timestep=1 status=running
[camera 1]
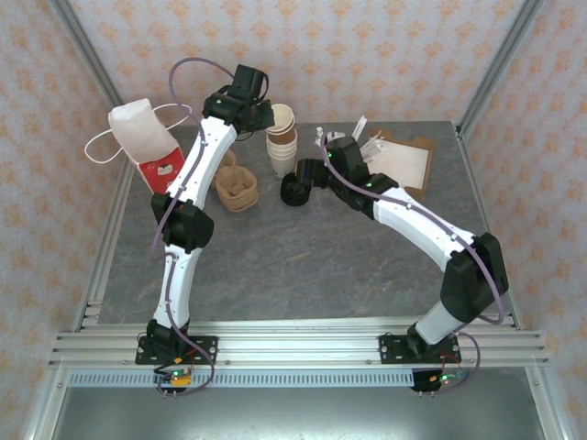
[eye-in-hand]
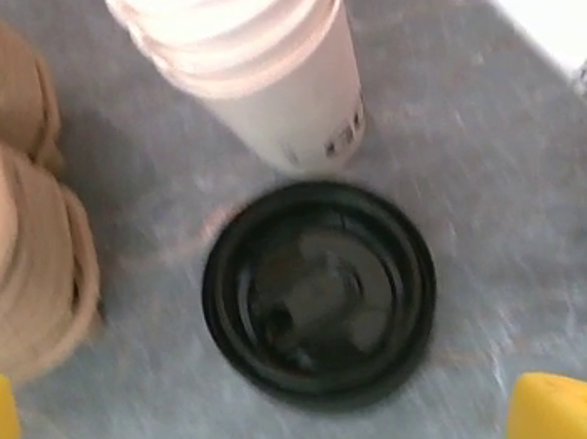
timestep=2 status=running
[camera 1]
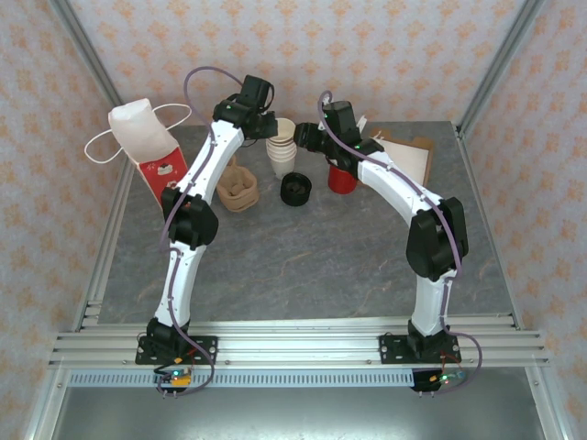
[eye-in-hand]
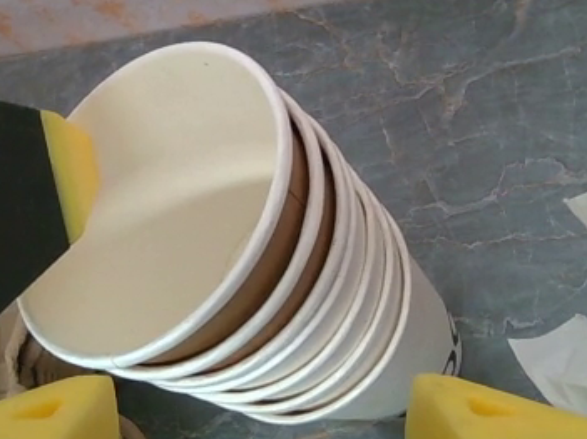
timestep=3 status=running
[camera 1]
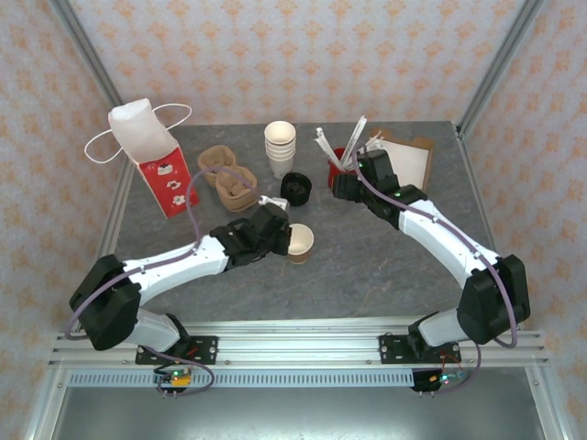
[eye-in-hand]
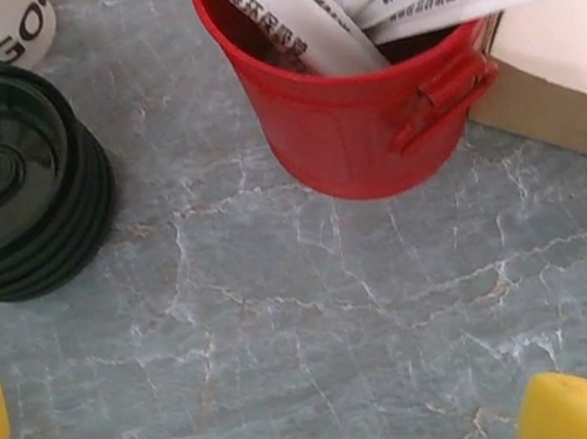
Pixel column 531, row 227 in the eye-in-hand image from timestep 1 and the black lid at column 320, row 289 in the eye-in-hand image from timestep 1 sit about 10.7 centimeters from each other.
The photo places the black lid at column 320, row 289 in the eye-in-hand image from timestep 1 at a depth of 27.5 centimeters.
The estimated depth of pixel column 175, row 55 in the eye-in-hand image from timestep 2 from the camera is 17.9 centimeters.
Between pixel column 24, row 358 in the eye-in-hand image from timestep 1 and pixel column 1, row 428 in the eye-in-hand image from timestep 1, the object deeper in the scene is pixel column 24, row 358 in the eye-in-hand image from timestep 1.
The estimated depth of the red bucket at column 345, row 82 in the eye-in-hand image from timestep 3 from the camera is 17.7 centimeters.
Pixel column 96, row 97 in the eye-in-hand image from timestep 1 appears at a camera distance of 42.0 centimeters.
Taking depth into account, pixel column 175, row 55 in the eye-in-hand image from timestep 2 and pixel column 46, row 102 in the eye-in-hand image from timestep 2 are 40.2 centimeters apart.
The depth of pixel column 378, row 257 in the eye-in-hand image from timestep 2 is 19.5 centimeters.
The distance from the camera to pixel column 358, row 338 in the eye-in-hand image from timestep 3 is 27.1 centimeters.
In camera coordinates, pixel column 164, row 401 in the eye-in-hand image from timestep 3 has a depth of 27.6 centimeters.
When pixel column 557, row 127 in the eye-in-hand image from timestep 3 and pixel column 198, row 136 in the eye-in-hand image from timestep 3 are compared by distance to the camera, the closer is pixel column 557, row 127 in the eye-in-hand image from timestep 3.
